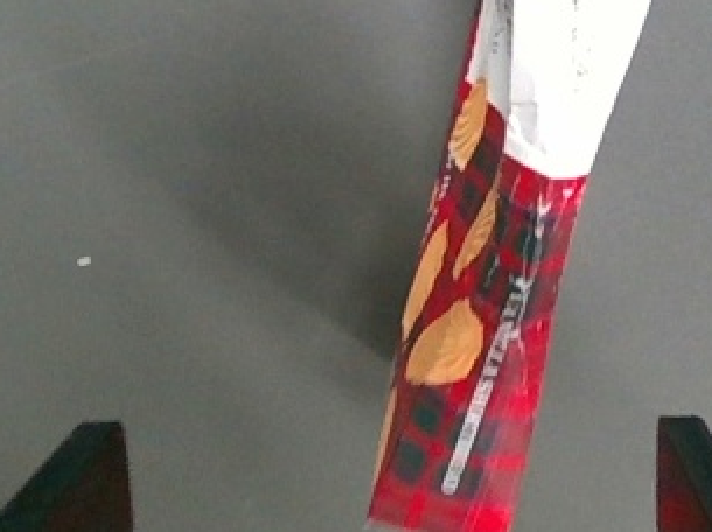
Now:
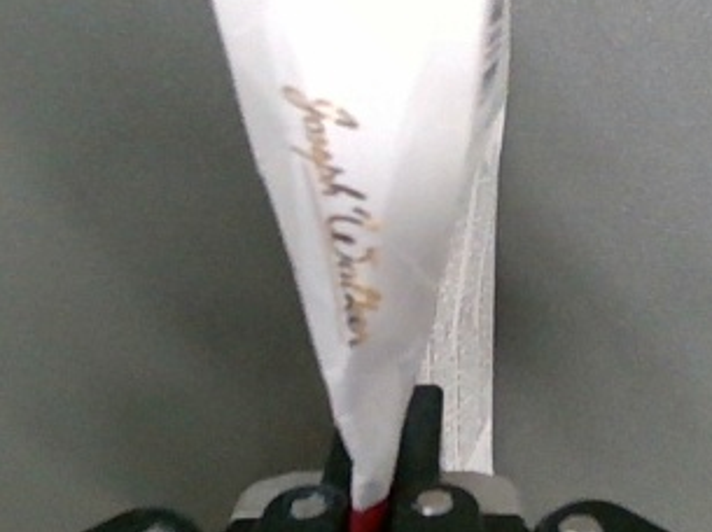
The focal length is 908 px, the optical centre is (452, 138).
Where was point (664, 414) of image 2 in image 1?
[694, 235]
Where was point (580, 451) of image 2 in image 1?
[635, 258]
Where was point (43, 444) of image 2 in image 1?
[266, 236]
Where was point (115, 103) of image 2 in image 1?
[342, 2]
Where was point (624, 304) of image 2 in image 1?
[674, 159]
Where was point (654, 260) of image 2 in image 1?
[696, 130]
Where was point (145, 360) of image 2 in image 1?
[344, 180]
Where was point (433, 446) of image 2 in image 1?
on the gripper
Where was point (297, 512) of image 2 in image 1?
on the gripper
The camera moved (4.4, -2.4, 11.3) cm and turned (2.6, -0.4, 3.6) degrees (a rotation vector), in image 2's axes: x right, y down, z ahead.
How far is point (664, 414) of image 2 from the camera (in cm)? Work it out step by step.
In image 1: (694, 235)
Lens distortion: small
Corrected for the turn = (694, 235) rotated by (-2.6, 0.4, -3.6) degrees = (709, 261)
Parallax in y = 261 - 414 = -153 px
Pixels from centre = 261 - 138 = 123 px
Depth = (focal length * move down - pixels from centre * move ahead) / parallax = (908 * (-2.4) - 123 * 11.3) / (-153) = (-2179.2 - 1389.9) / (-153) = -3569.1 / (-153) = 23.3 cm
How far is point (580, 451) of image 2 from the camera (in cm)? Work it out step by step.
In image 1: (635, 258)
Lens distortion: small
Corrected for the turn = (635, 258) rotated by (-2.6, 0.4, -3.6) degrees = (651, 288)
Parallax in y = 288 - 451 = -163 px
Pixels from centre = 288 - 138 = 150 px
Depth = (focal length * move down - pixels from centre * move ahead) / parallax = (908 * (-2.4) - 150 * 11.3) / (-163) = (-2179.2 - 1695) / (-163) = -3874.2 / (-163) = 23.8 cm
